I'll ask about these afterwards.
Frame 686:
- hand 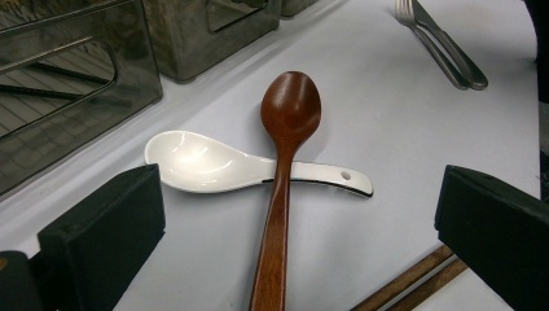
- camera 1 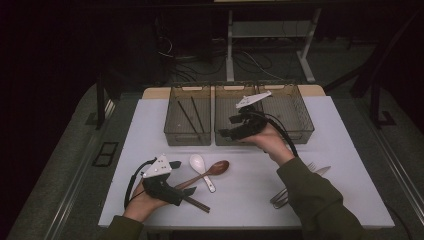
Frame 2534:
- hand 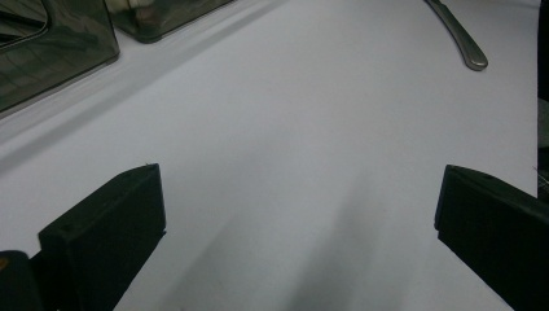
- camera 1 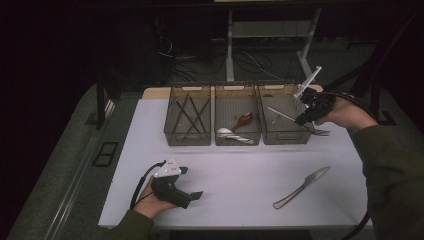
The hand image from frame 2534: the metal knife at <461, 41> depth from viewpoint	25.8 centimetres
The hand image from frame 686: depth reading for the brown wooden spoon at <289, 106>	18.7 centimetres
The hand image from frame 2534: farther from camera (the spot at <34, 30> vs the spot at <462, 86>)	the spot at <462, 86>
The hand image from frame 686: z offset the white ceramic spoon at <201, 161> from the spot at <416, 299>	3.2 centimetres
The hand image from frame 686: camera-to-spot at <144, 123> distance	20.0 centimetres
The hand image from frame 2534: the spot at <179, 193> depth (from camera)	13.4 centimetres
